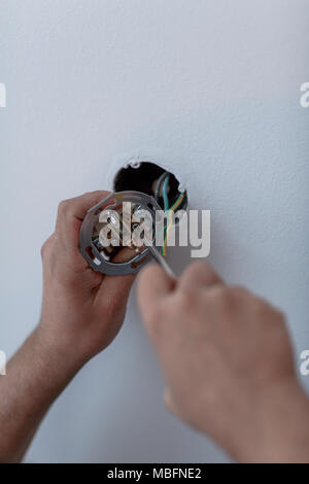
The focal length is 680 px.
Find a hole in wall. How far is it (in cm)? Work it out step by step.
Pixel: (150, 182)
Edge pixels: (118, 171), (186, 196)
Span in the image = sqrt((186 - 118)**2 + (196 - 171)**2) = 72 px
Real span ~ 6.7 cm
Depth = focal length * real span / span in the image = 680 * 6.7 / 72 = 63.3 cm
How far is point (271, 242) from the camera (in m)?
0.631
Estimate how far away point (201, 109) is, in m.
0.595
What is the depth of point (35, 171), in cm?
62.5
